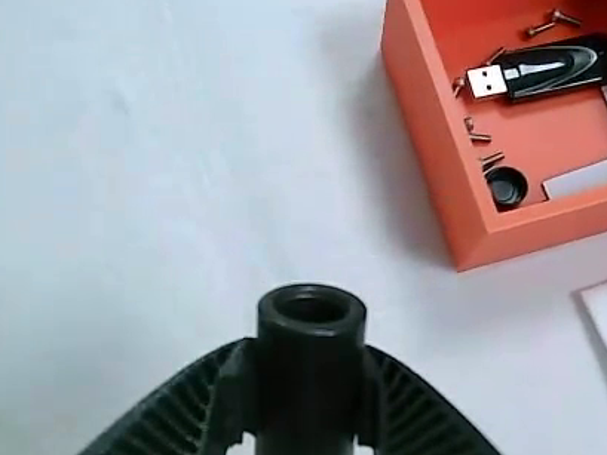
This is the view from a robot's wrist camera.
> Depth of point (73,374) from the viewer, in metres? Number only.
0.243
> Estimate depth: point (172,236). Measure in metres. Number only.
0.258
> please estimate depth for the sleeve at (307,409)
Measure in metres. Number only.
0.129
